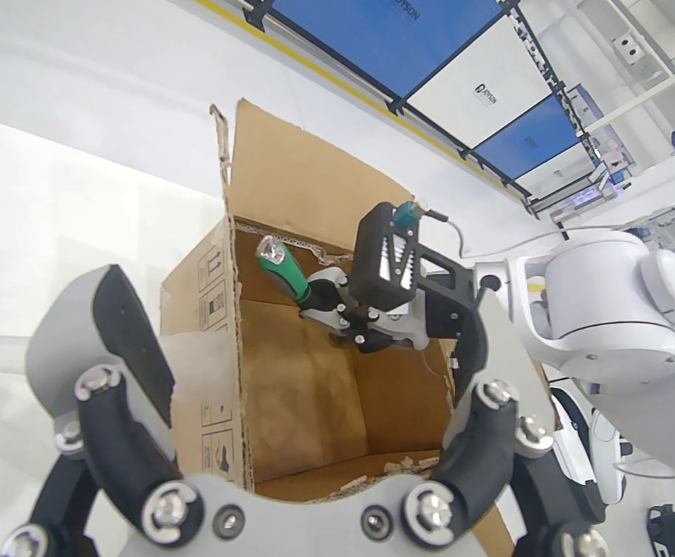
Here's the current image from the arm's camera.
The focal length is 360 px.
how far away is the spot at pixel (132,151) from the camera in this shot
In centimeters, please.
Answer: Its depth is about 114.2cm.
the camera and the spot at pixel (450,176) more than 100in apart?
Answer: yep
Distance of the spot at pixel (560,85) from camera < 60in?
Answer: nope
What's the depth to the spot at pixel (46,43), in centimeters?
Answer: 105.9cm, roughly.
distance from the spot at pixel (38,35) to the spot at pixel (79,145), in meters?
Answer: I get 0.463m.
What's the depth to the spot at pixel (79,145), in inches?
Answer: Around 39.8in.
